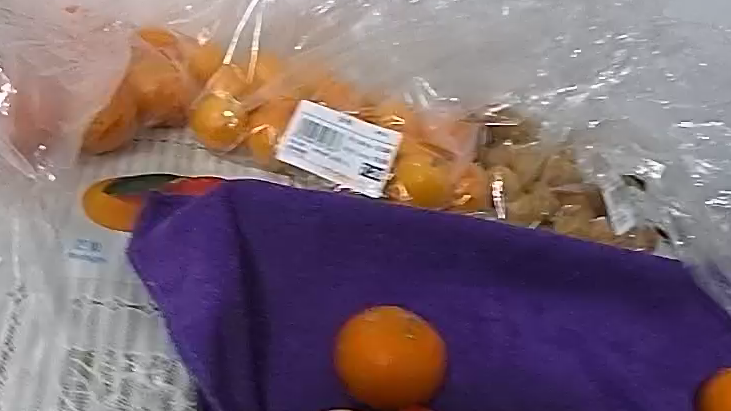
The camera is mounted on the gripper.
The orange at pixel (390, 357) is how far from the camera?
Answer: Approximately 8.6 in
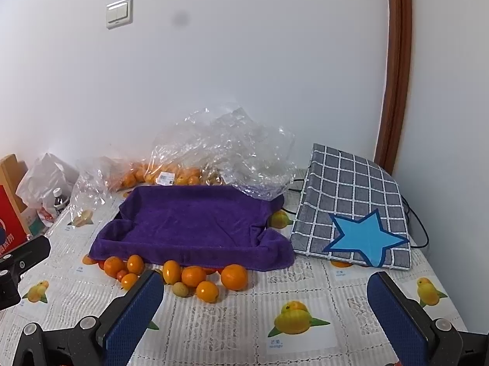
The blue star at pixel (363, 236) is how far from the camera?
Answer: Approximately 17.1 in
